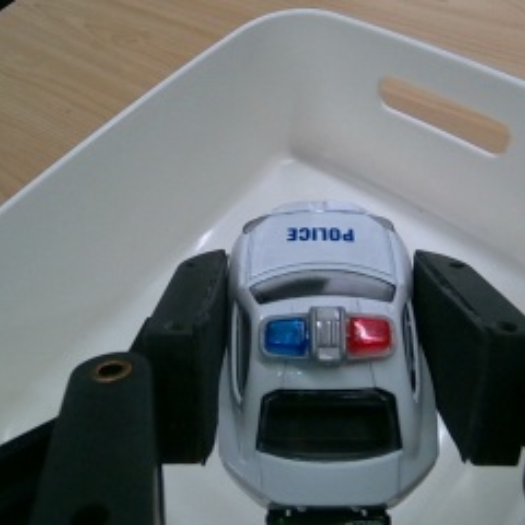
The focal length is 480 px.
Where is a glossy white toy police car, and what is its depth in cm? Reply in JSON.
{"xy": [327, 397], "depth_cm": 8.3}
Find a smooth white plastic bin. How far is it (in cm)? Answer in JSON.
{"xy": [265, 130], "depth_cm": 28.2}
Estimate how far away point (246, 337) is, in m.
0.091
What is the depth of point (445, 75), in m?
0.212
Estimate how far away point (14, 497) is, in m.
0.063
